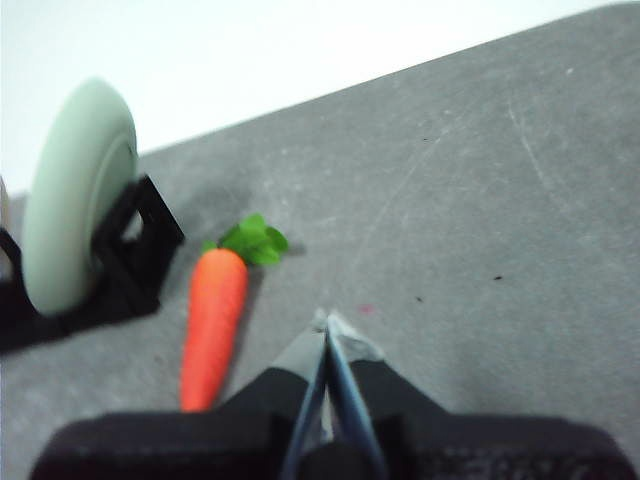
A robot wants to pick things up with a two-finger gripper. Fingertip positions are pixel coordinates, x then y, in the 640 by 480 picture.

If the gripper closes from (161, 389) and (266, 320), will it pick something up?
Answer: Yes

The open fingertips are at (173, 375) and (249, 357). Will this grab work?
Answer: Yes

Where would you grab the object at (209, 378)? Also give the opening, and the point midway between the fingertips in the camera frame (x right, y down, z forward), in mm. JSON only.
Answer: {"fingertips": [[183, 343], [250, 329]], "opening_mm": 53, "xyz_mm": [-80, 70, 322]}

